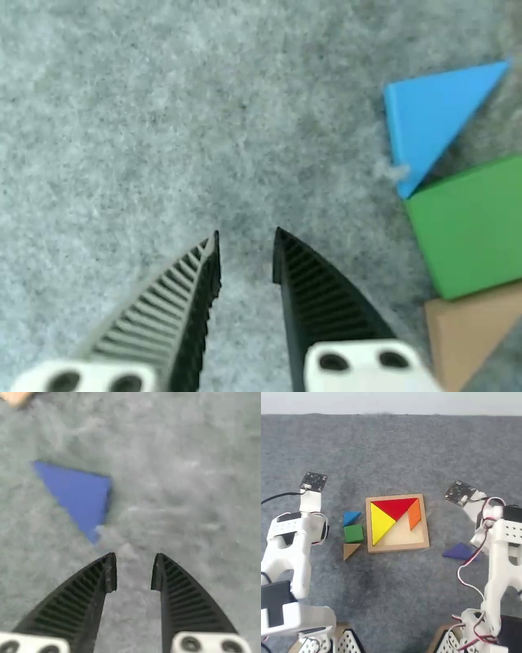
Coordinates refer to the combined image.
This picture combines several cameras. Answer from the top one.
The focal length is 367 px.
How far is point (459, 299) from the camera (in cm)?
11.7
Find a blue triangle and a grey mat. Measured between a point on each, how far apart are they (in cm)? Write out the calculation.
Blue triangle: pixel (432, 114), depth ≈ 10.6 cm
Grey mat: pixel (123, 123), depth ≈ 12.4 cm
Difference across the image ≈ 9.5 cm
Depth difference = 12.4 − 10.6 = 1.8 cm
Straight-line distance = √(difference across the image² + depth difference²) = √(9.5² + 1.8²) = 9.7 cm
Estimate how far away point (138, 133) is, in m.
0.12
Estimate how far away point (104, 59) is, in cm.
12.1
